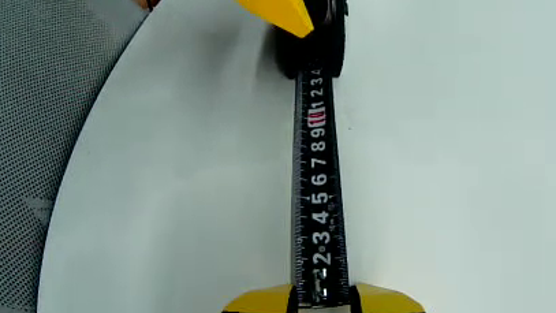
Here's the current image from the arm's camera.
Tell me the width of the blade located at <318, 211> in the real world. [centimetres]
Approximately 2.3 cm
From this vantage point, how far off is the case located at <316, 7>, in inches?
Approximately 6.1 in
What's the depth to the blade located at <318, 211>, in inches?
Approximately 5.2 in
